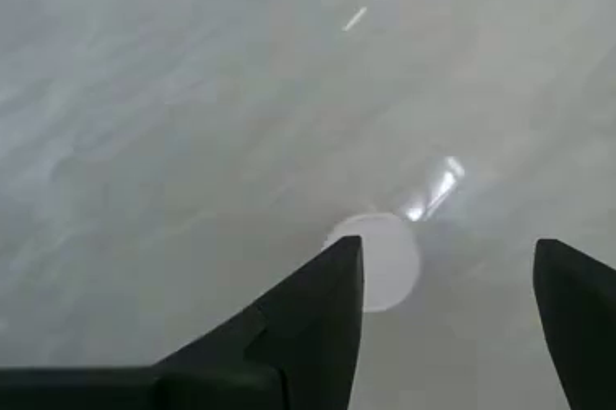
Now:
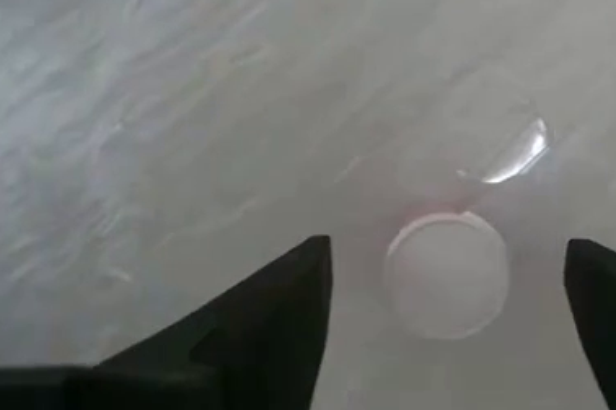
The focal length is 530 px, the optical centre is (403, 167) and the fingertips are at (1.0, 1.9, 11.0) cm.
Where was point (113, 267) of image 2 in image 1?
[61, 279]
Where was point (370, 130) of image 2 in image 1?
[298, 158]
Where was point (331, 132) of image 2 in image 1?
[264, 159]
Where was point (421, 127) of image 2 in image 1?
[343, 155]
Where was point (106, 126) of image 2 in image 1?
[56, 151]
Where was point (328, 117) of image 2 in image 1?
[261, 146]
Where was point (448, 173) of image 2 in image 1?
[370, 194]
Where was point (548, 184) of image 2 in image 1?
[455, 203]
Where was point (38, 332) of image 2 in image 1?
out of view
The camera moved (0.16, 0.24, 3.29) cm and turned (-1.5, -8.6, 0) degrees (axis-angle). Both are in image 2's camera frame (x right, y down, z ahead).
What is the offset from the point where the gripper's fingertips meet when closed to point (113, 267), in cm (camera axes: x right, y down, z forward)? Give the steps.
Same point in image 1: (61, 279)
Lens distortion: small
With the camera's turn undone = (61, 279) rotated by (1.5, 8.6, 0) degrees = (166, 256)
Shift in x = 166 - 113 = 53 px
Pixels from centre = 166 - 403 = -237 px
Depth = (focal length * move right - pixels from centre * move ahead) / shift = (530 * 0.16 - (-237) * 3.29) / 53 = (84.8 - (-779.73)) / 53 = 864.53 / 53 = 16.3 cm
Right of the camera = (x - centre x) * depth / focal length = (113 - 403) * 16.3 / 530 = -8.9 cm
Down from the camera = (y - centre y) * depth / focal length = (267 - 167) * 16.3 / 530 = 3.1 cm
Offset = (right, down, depth) - fingertips = (-8.9, 3.1, 16.3) - (1.0, 1.9, 11.0) = (-9.9, 1.2, 5.3) cm
Is that point where the fingertips would close? no
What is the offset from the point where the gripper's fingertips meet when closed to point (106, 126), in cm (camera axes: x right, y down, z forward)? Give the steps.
Same point in image 1: (56, 151)
Lens distortion: small
With the camera's turn undone = (56, 151) rotated by (1.5, 8.6, 0) degrees = (160, 139)
Shift in x = 160 - 106 = 54 px
Pixels from centre = 160 - 403 = -243 px
Depth = (focal length * move right - pixels from centre * move ahead) / shift = (530 * 0.16 - (-243) * 3.29) / 54 = (84.8 - (-799.47)) / 54 = 884.27 / 54 = 16.4 cm
Right of the camera = (x - centre x) * depth / focal length = (106 - 403) * 16.4 / 530 = -9.2 cm
Down from the camera = (y - centre y) * depth / focal length = (126 - 167) * 16.4 / 530 = -1.3 cm
Offset = (right, down, depth) - fingertips = (-9.2, -1.3, 16.4) - (1.0, 1.9, 11.0) = (-10.2, -3.2, 5.4) cm
Is that point where the fingertips would close? no
